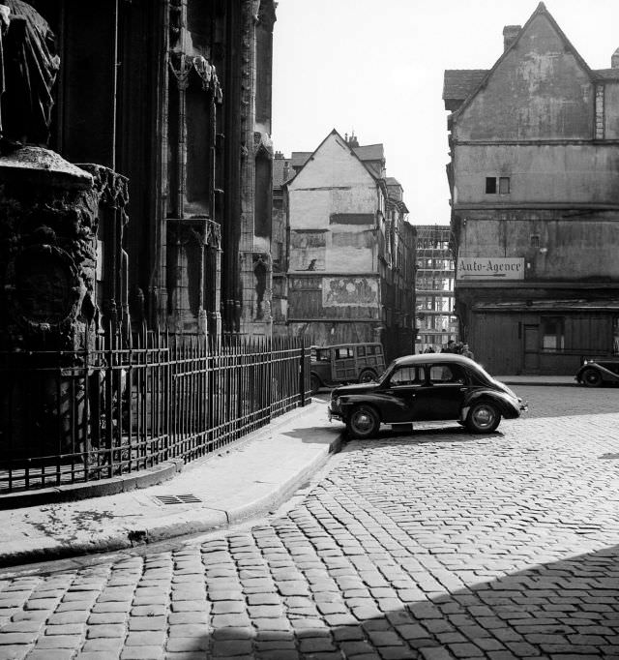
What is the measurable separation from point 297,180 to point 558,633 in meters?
49.2

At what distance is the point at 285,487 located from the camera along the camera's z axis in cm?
1008

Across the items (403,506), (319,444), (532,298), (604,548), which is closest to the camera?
(604,548)

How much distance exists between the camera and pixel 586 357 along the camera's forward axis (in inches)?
1540

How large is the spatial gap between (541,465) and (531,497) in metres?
2.58

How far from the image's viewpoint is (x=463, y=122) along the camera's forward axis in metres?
43.3

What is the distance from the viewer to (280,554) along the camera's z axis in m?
6.93

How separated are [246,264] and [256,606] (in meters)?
17.2

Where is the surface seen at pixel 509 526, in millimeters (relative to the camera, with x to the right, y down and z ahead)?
(1701, 1676, 7848)

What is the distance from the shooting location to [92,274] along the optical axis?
10062 mm

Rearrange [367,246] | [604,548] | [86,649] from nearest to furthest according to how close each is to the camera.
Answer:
1. [86,649]
2. [604,548]
3. [367,246]

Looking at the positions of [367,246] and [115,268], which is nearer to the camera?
[115,268]

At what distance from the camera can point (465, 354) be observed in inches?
1271

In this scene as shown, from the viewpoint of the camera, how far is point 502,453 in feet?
43.4

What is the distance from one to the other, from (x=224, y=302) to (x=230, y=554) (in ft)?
50.0

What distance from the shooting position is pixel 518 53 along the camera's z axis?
4284cm

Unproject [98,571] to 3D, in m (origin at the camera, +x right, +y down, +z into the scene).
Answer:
(-1.50, 1.71, 6.53)

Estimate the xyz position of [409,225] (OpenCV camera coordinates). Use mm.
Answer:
(8160, -8555, 75125)

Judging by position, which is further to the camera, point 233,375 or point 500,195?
point 500,195

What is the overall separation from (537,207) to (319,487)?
34295 millimetres

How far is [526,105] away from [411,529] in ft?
125

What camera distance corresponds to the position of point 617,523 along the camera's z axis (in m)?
8.01

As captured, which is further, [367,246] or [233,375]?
[367,246]
